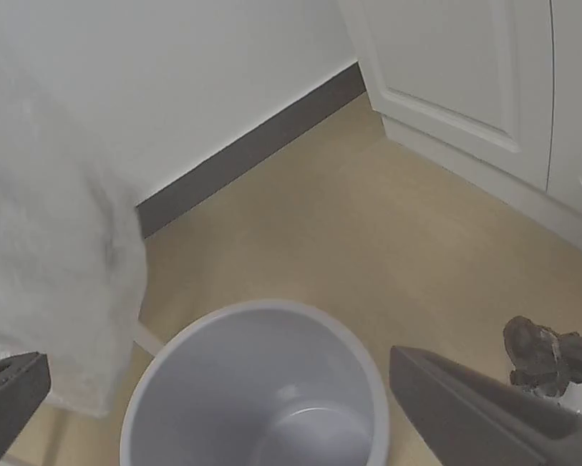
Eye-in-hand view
Query: How far is the spot at pixel 483,203 to the spot at pixel 329,366 (inches)? Digits only.
Result: 16.4
Query: How far is the spot at pixel 280,373 to the spot at pixel 196,215 (inches)? Digits only.
Result: 21.7
Query: How far is the spot at pixel 176,157 to the spot at pixel 133,179 (inches)? Digits only.
Result: 4.5
Query: Can you tell how far the spot at pixel 196,215 is from the camera (inches)? Digits only.
Result: 35.0
Query: Could you check if the spot at pixel 329,366 is closer to the camera than 6in?
Result: no
Query: Camera distance of the spot at pixel 133,179 (inches)? Digits only.
Result: 31.6
Query: Depth of the spot at pixel 483,203 from the viewer (inches)? Digits only.
Result: 24.6
